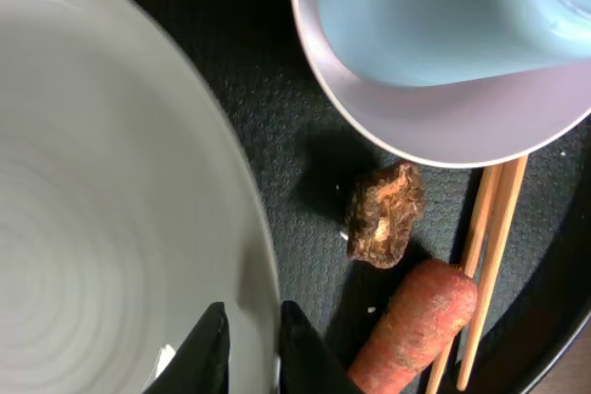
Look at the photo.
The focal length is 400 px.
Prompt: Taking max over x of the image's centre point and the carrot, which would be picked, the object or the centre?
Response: the object

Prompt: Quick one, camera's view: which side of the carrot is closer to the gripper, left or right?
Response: left

